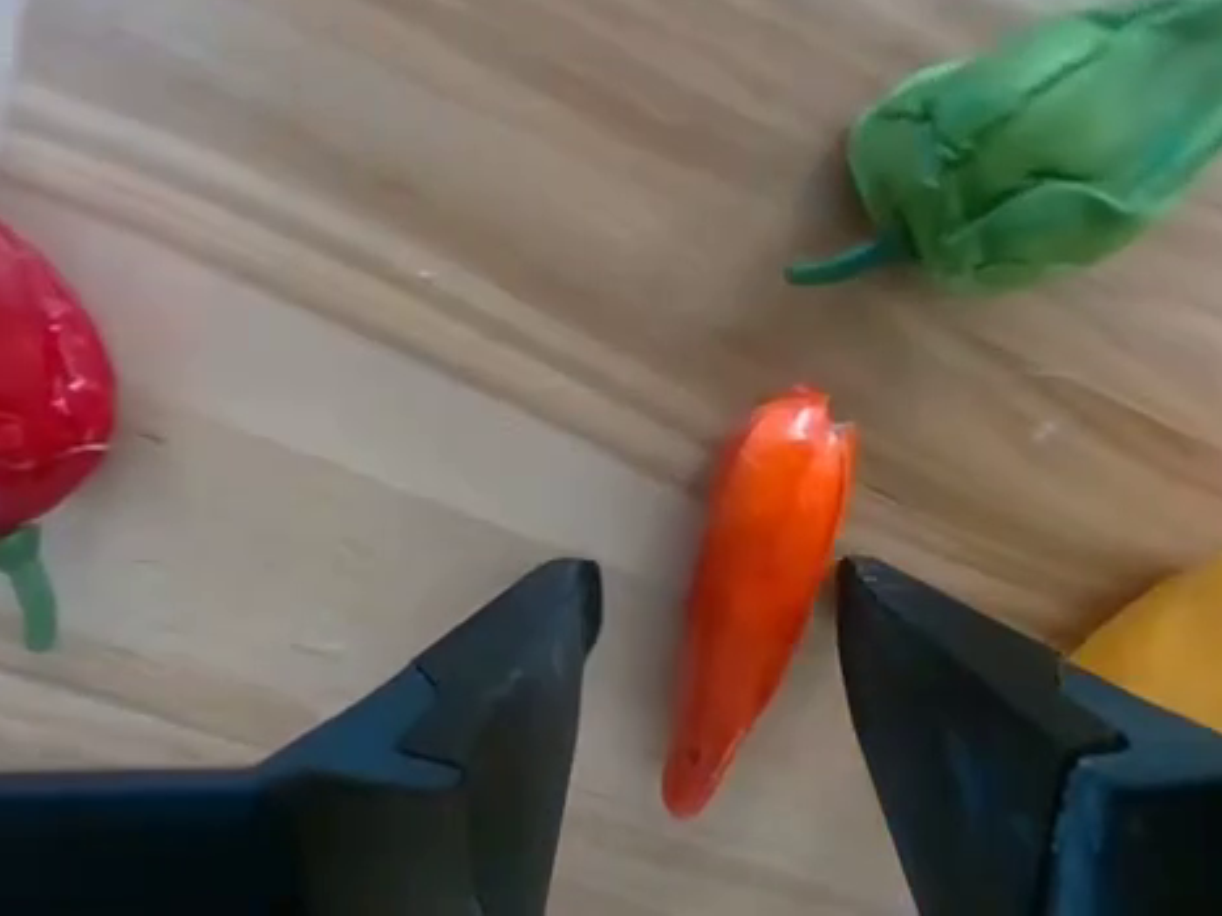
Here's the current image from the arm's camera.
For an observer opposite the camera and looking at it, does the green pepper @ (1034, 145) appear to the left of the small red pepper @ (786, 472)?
yes
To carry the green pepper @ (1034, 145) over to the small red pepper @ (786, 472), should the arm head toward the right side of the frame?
no
